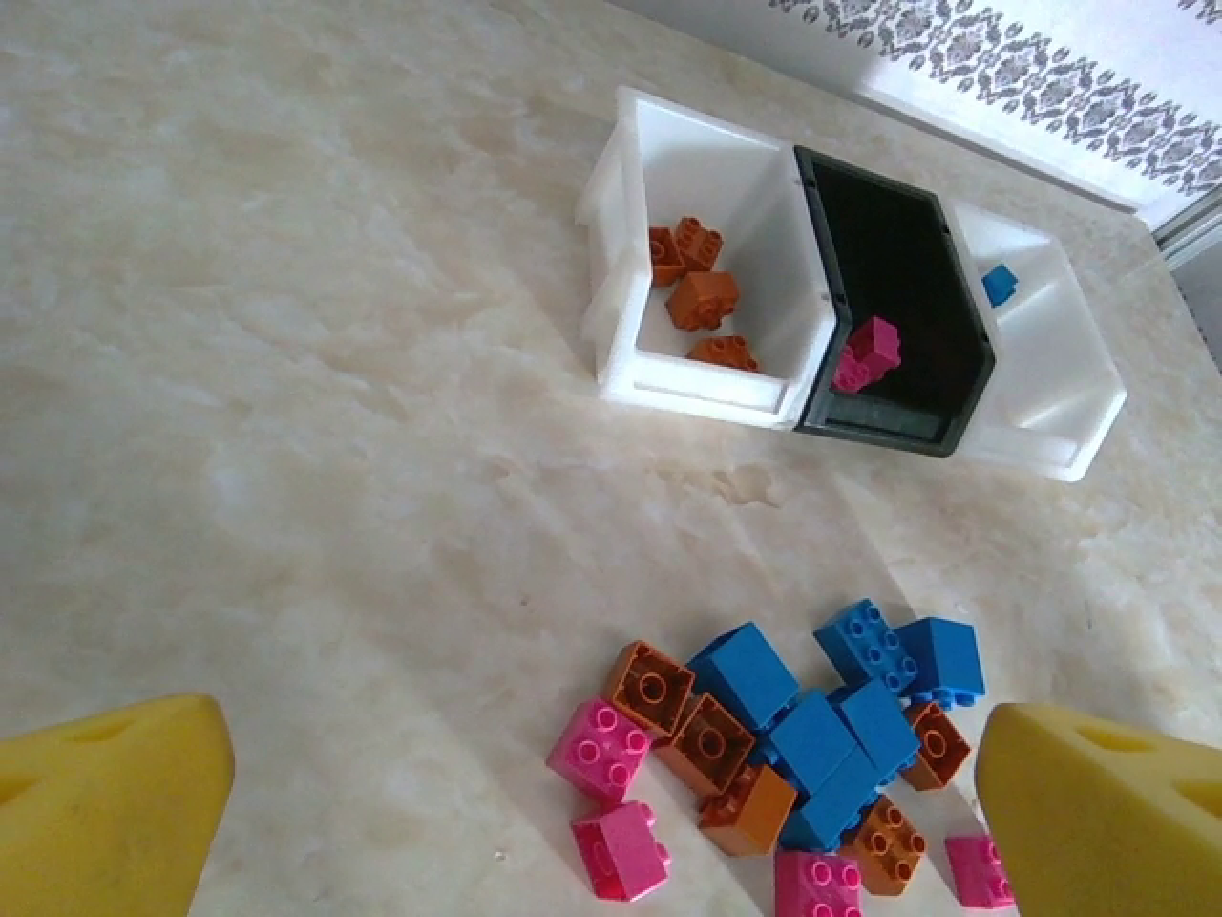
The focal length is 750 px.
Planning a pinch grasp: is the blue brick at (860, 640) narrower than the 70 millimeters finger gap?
Yes.

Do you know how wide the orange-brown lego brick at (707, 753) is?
36 millimeters.

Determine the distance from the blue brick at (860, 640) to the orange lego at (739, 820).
126 millimeters.

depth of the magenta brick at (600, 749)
313 millimeters.

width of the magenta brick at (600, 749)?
33 millimeters.

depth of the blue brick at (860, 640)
394 millimeters.

